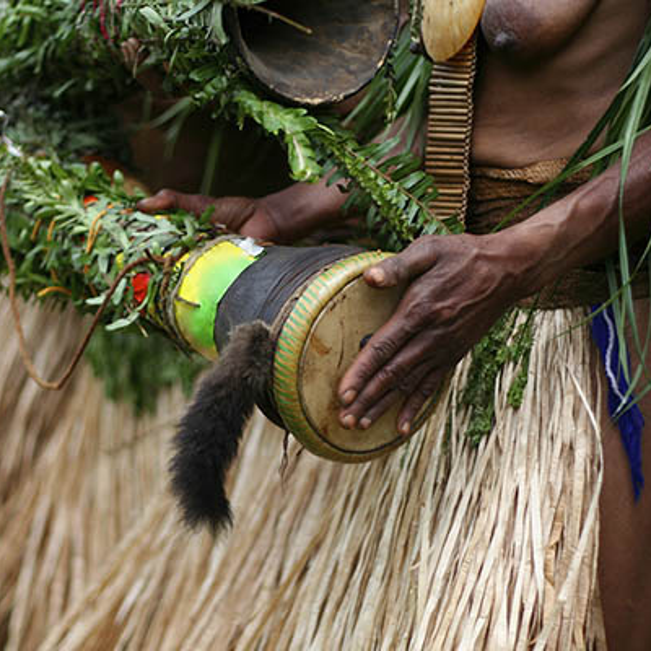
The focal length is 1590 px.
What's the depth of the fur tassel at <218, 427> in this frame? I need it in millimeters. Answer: 1409 millimeters
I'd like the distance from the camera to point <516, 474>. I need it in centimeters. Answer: 160.0 centimeters
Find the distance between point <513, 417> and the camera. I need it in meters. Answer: 1.639 meters
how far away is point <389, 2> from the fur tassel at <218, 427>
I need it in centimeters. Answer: 52.6 centimeters
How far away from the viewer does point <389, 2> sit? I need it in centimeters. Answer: 166.0 centimeters
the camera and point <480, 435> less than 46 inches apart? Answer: nope
